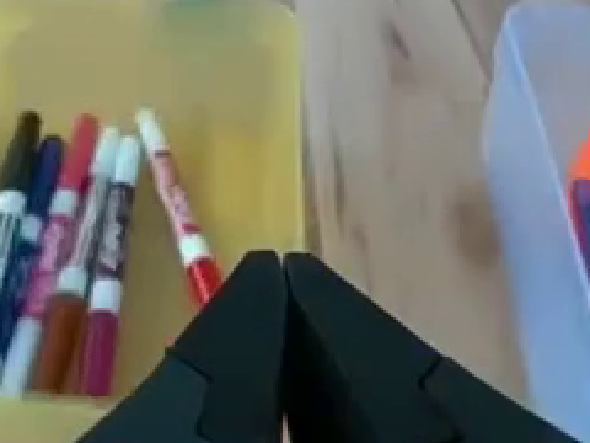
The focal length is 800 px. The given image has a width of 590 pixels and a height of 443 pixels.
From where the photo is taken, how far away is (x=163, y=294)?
11.81 inches

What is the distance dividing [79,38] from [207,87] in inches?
2.32

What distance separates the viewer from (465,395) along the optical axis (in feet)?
0.231

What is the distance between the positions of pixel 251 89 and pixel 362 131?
0.059 meters

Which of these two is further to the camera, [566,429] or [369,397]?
[566,429]

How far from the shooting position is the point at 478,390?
72mm

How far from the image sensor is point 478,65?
1.360ft

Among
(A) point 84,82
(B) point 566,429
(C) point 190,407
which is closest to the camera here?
(C) point 190,407

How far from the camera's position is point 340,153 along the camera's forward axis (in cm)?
36.1

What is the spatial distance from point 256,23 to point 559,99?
14.4cm

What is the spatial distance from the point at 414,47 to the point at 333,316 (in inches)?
13.89

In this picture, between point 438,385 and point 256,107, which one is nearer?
point 438,385

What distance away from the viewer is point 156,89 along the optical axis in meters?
0.346

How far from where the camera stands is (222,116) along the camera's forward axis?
35.6 centimetres

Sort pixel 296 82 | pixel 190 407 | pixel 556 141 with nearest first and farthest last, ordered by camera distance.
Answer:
pixel 190 407 < pixel 296 82 < pixel 556 141

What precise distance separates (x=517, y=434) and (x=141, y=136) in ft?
0.982

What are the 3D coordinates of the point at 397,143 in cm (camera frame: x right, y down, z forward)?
(4.6, -3.6, 36.9)

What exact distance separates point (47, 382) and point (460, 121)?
0.225 meters

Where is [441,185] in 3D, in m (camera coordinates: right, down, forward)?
(0.063, -0.016, 0.354)

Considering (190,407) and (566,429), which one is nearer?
(190,407)

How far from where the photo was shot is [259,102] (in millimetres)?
346

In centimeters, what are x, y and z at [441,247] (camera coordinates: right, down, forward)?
(5.8, 1.0, 33.2)

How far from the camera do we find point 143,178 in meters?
0.335
